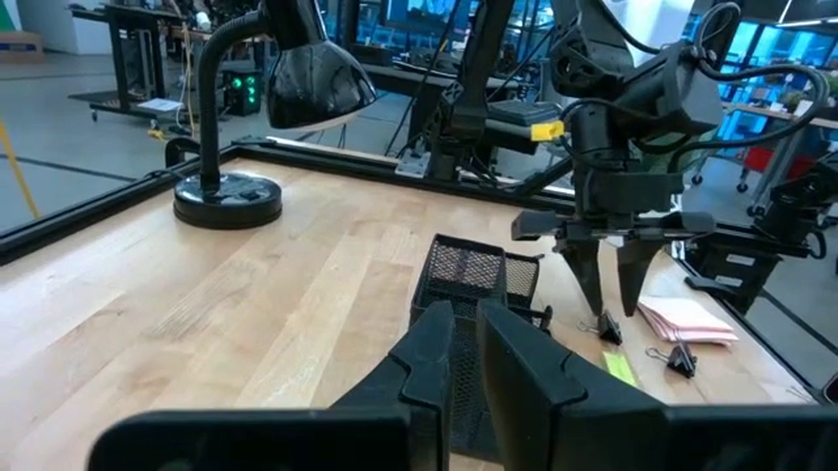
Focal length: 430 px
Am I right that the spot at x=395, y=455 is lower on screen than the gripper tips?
Yes.

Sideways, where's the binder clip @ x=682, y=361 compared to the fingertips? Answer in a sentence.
Centering the tool tip on the binder clip @ x=682, y=361 calls for a sideways translation of 22.6 centimetres to the right.

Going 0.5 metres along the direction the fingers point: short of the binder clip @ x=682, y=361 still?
No.

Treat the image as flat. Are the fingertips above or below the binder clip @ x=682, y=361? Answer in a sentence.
In the image, the fingertips are above the binder clip @ x=682, y=361.

